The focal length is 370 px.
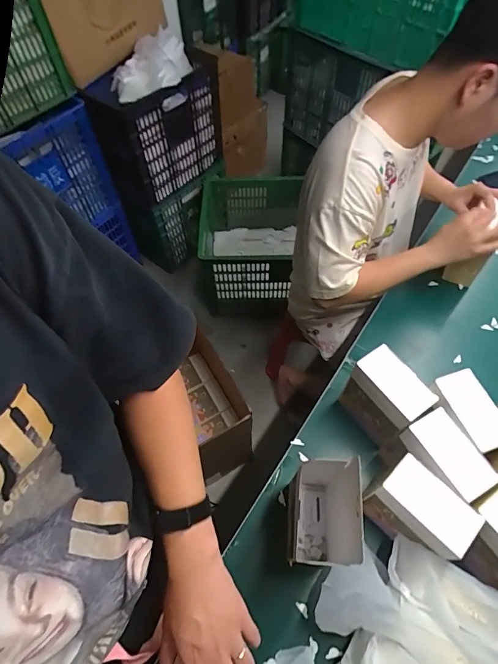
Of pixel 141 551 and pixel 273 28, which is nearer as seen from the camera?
pixel 141 551

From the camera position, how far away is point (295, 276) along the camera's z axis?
106.4cm

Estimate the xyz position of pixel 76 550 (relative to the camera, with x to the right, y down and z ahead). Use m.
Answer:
(-0.143, 0.181, 0.309)

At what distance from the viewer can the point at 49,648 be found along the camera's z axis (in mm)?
278

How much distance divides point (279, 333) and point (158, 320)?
1.22 m

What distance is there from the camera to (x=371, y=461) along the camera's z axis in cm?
70.6

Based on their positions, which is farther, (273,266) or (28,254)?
(273,266)

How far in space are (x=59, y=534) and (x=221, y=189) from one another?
62.55 inches

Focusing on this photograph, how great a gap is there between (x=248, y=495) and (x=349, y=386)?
0.96 m

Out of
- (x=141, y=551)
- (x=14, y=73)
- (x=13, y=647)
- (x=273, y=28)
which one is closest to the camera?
(x=13, y=647)

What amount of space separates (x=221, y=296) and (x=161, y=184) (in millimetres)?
496

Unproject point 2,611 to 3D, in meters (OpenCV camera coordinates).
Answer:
(-0.156, 0.177, 0.236)

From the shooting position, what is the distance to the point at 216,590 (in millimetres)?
408

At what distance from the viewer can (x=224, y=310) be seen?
1.67 metres

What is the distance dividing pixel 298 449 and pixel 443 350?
1.278ft

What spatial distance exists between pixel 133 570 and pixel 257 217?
5.614ft

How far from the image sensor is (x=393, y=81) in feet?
2.51

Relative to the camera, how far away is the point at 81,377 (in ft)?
1.02

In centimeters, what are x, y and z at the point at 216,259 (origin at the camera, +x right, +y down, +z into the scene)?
(-12.3, -27.2, 140.3)

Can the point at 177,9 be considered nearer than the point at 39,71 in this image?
No

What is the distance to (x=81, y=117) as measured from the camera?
4.152 feet

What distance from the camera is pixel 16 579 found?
25.7 centimetres

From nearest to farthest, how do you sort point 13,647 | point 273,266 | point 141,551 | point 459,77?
point 13,647 < point 141,551 < point 459,77 < point 273,266
